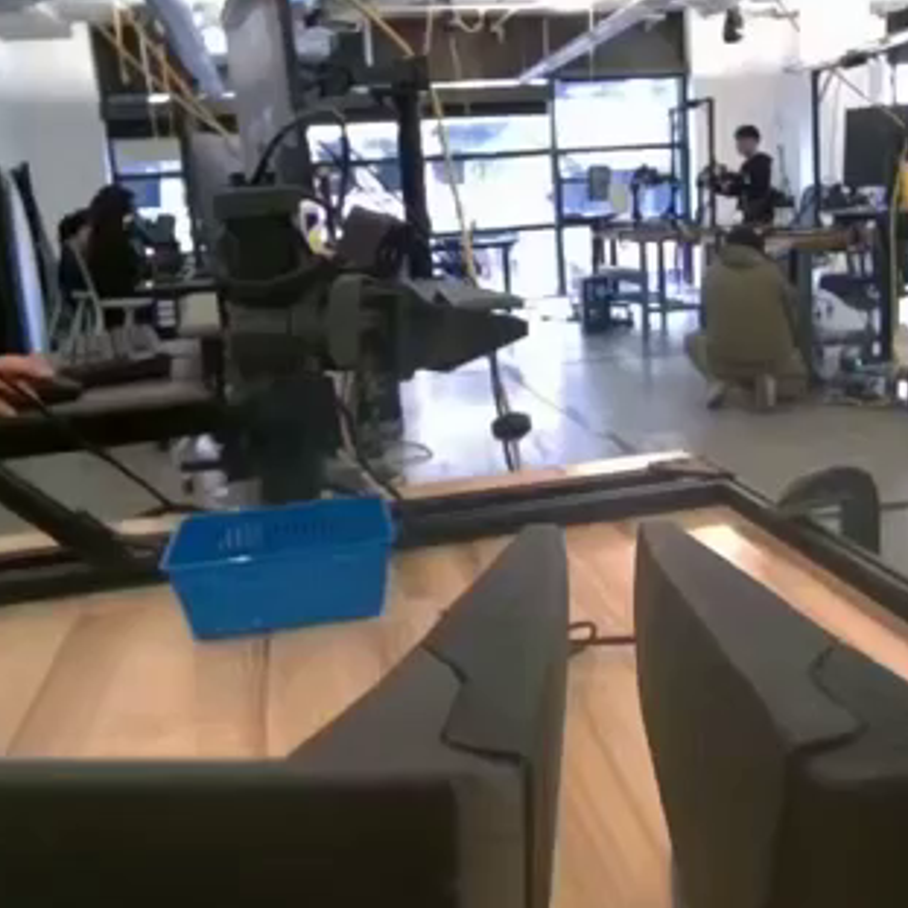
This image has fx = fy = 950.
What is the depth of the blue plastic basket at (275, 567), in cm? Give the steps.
True span ≈ 13.8 cm
Edge pixels: (169, 580), (387, 555)
Span in the image = √((387 - 169)² + (580 - 555)²) = 219 px
Distance = focal length · true span / span in the image = 950 · 13.8 / 219 = 59.9 cm
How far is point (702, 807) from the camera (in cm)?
8.0
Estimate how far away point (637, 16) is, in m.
5.181
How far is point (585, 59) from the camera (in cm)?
532.1
